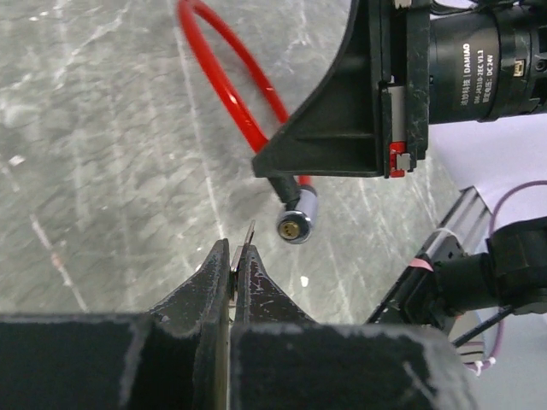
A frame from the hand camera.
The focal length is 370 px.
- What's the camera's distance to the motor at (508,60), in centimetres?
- approx. 17.9 cm
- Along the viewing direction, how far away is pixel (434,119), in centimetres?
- approx. 20.5 cm
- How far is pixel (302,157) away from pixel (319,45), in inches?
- approx. 14.2 in
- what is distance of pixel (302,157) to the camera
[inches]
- approx. 9.2 in
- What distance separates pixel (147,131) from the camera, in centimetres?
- approx. 29.4 cm
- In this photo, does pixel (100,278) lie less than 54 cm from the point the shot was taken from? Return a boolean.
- true
